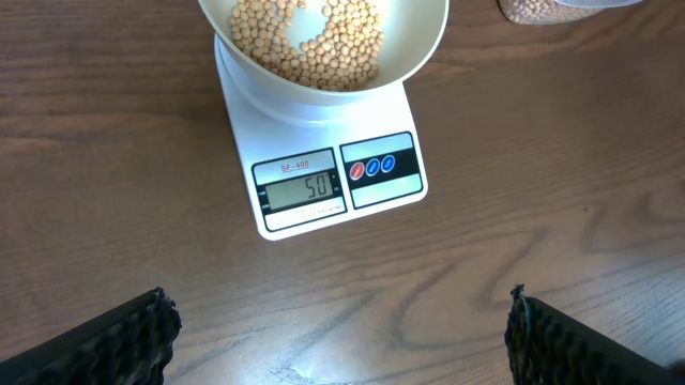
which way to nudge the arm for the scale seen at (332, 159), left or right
left
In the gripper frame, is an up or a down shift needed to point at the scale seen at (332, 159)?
down
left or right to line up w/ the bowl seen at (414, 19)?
right
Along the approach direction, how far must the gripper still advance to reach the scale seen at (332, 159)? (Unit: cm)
around 19.8 centimeters
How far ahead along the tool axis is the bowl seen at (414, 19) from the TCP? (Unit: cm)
around 21.4 centimeters
